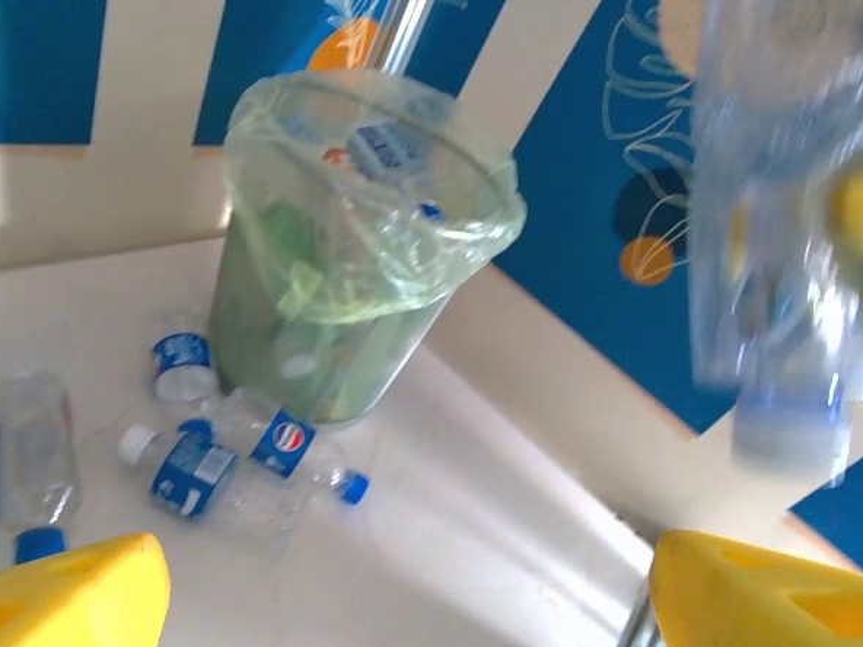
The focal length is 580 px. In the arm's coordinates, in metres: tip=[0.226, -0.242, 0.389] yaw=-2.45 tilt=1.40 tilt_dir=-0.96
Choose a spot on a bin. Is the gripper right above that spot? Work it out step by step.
Bin: at (341, 322)
Going straight down, the gripper lands: below the picture
Gap right in the picture: about 0.029 m
Gap up in the picture: about 0.361 m
Picture right, in the arm's axes = (cos(yaw), sin(yaw)) = (cos(-2.45), sin(-2.45)) = (-0.770, -0.638)
Picture up, in the arm's axes = (-sin(yaw), cos(yaw)) = (0.638, -0.770)
Move = gap right * picture right + gap up * picture up = 0.029 * (-0.770, -0.638) + 0.361 * (0.638, -0.770) = (0.208, -0.296) m
New position = tip + move = (0.226, -0.242) + (0.208, -0.296) = (0.434, -0.538) m
Length of the move = sqrt(0.208^2 + (-0.296)^2) = 0.362 m
Lined up (within 0.02 m)? 0.362 >= 0.02, so no
